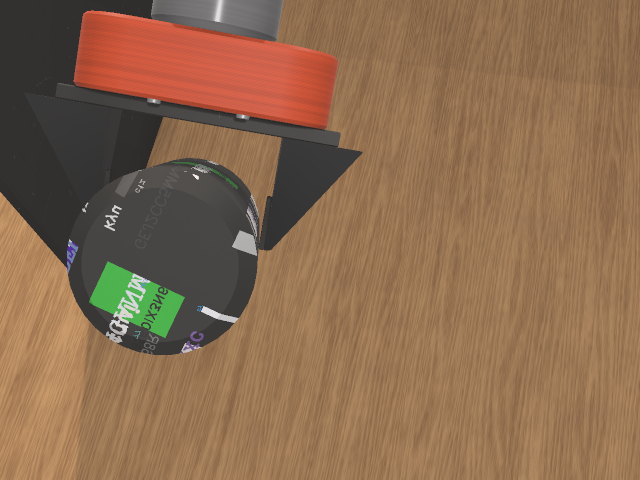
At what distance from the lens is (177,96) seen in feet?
1.068

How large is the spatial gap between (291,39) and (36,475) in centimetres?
89.2

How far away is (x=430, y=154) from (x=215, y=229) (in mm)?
1259

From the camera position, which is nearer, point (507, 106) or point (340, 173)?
point (340, 173)

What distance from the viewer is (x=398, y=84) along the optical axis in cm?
158.5

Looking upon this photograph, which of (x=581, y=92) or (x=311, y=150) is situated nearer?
(x=311, y=150)

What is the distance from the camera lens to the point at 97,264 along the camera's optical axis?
0.283 m

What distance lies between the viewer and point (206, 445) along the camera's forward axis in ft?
4.353

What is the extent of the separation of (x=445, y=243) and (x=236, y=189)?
1.127m

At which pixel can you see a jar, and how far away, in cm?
(166, 256), 28.4 cm

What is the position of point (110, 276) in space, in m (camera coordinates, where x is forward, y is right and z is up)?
(0.283, -0.068, -0.012)

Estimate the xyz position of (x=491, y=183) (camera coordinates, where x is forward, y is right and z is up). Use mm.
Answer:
(1477, 291, 96)

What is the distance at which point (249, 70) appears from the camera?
32.6 cm

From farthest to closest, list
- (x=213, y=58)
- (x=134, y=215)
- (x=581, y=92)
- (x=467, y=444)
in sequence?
(x=581, y=92), (x=467, y=444), (x=213, y=58), (x=134, y=215)

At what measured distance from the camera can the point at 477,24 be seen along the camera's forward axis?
1627 mm

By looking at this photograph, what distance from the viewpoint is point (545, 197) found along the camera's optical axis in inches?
57.30

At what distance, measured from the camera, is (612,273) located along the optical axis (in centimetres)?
138.5
